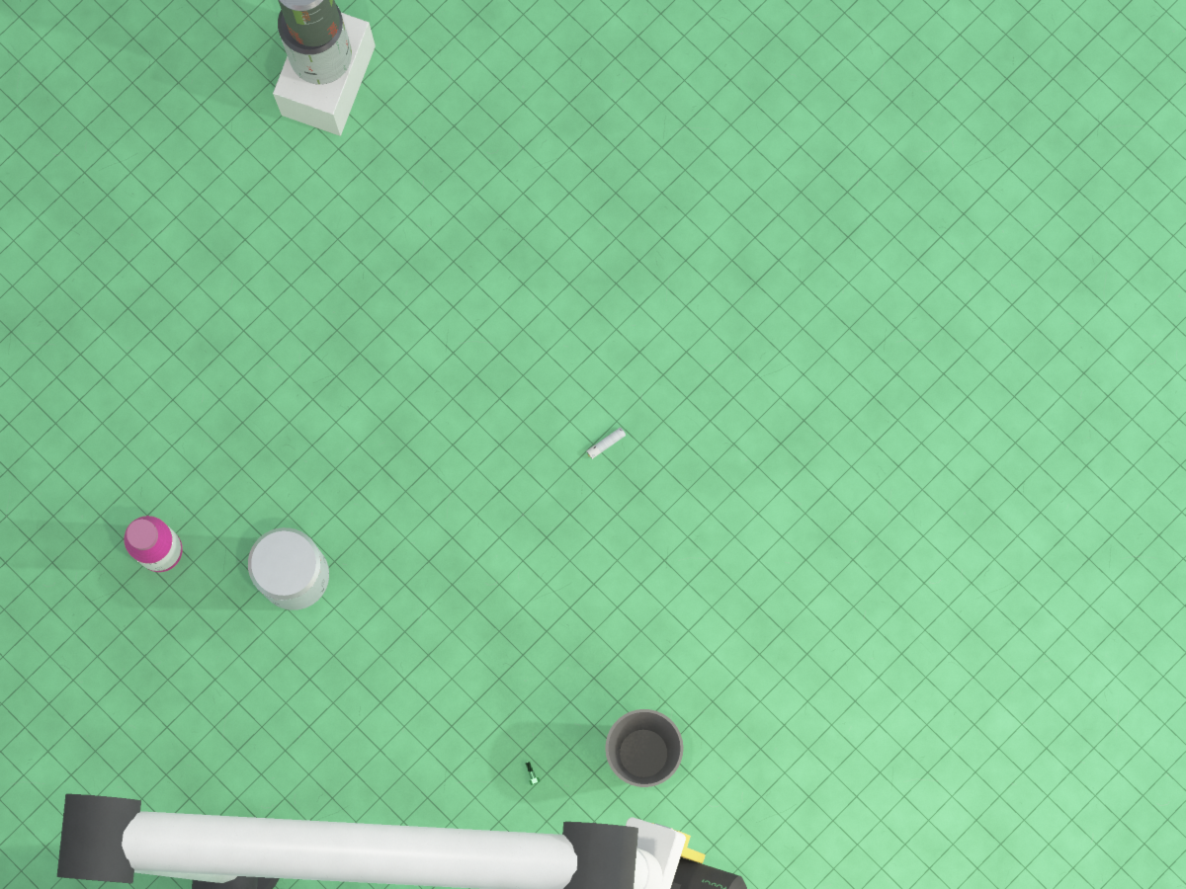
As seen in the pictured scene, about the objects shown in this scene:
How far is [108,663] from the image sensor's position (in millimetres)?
3358

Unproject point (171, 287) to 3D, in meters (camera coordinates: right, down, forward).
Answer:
(-0.449, -0.167, 3.419)

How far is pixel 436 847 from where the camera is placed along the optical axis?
8.933ft

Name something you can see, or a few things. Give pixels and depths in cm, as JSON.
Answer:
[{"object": "bottle", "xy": [153, 543], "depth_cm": 324.9}, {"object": "battery", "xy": [606, 443], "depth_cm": 337.9}]

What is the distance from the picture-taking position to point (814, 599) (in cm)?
336.3

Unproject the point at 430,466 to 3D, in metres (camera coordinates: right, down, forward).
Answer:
(-0.172, 0.023, 3.387)

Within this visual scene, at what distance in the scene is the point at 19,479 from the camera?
11.117ft

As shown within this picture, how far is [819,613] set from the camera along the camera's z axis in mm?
3360

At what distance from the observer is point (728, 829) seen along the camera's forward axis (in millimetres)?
3327

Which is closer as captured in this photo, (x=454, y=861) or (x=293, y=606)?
(x=454, y=861)

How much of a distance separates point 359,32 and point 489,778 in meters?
0.793

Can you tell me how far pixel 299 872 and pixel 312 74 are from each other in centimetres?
95.7

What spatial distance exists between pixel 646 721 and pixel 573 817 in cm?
13.1

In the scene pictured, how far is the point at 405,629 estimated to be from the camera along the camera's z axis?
3361 mm

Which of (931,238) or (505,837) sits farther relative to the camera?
(931,238)

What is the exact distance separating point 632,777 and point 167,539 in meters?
0.534

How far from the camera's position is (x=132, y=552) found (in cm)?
327.4
